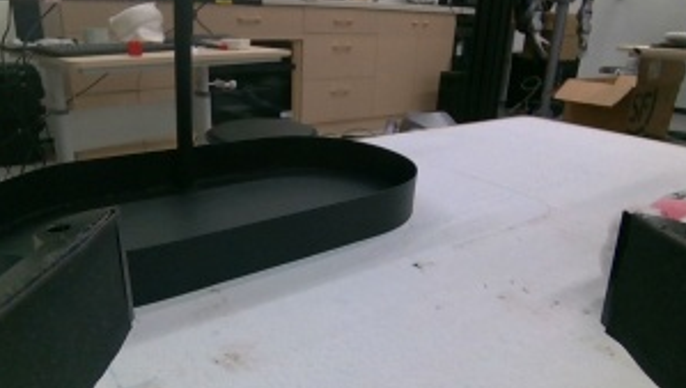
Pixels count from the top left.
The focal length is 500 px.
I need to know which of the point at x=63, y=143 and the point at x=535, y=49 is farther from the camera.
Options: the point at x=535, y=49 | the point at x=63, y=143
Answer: the point at x=535, y=49
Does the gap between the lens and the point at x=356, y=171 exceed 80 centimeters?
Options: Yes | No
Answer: No
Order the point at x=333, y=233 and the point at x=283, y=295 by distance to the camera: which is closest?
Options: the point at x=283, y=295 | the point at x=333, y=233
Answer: the point at x=283, y=295
